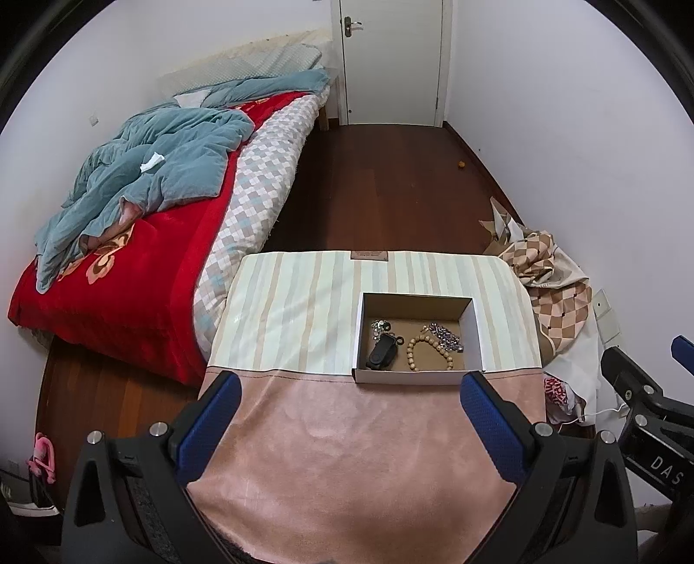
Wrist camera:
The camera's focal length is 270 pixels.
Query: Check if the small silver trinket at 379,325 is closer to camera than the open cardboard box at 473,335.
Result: nope
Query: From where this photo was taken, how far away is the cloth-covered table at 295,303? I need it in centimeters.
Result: 46.5 centimeters or so.
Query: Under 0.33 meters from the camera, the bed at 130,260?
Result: nope
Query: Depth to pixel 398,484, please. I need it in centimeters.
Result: 29.4 centimeters from the camera.
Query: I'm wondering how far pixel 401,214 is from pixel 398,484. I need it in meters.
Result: Looks like 1.189 meters.
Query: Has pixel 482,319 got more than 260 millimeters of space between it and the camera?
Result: yep
